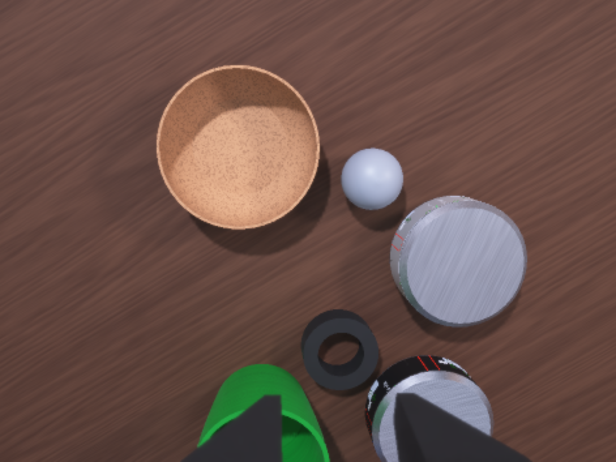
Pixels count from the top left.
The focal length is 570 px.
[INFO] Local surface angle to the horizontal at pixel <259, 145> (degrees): 0°
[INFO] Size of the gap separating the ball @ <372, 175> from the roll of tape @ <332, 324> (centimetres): 7.6 centimetres
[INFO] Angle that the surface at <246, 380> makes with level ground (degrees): 83°
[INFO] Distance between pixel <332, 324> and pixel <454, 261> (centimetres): 9.1 centimetres
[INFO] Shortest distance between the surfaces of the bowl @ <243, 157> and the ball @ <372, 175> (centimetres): 1.9 centimetres
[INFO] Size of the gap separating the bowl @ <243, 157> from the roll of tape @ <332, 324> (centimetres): 8.1 centimetres
